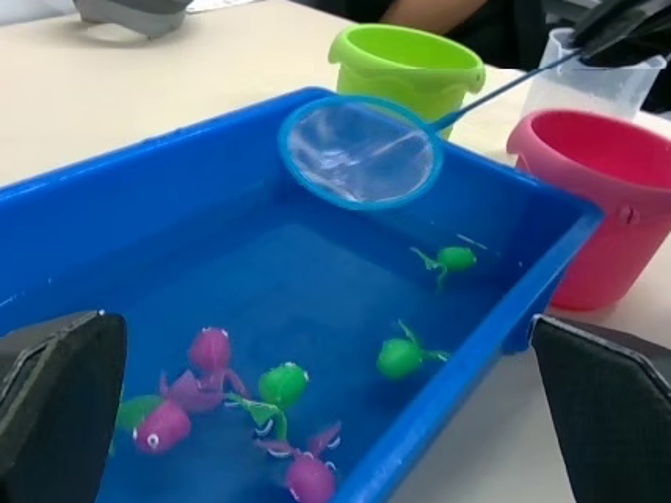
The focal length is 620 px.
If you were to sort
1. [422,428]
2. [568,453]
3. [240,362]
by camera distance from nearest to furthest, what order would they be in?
[568,453]
[422,428]
[240,362]

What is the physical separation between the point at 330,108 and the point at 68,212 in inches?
5.30

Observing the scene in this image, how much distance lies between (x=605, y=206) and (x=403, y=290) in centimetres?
11.4

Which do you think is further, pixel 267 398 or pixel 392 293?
pixel 392 293

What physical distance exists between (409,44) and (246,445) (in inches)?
14.69

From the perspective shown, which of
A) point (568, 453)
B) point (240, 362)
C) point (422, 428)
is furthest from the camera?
point (240, 362)

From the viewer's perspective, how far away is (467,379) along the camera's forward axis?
207 millimetres

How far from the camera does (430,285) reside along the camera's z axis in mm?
353

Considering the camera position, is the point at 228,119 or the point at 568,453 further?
the point at 228,119

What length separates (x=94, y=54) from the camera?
24.64 inches

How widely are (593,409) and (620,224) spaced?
0.279 m

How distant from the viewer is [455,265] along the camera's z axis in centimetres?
36.1

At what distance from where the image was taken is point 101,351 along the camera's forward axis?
8.2 cm

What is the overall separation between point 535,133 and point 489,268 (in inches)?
3.14

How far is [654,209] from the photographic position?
32.3cm

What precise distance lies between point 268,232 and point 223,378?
126 millimetres

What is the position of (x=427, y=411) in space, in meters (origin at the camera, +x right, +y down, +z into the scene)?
(0.029, 0.050, 0.191)

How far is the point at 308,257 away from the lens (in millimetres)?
348

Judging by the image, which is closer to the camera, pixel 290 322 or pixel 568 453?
pixel 568 453

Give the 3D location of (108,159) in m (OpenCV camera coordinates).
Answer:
(-0.102, -0.041, 0.276)

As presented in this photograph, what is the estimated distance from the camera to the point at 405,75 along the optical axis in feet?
1.372

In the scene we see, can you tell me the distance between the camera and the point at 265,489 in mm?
218

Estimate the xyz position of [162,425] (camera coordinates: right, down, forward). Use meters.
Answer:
(-0.063, 0.064, 0.219)
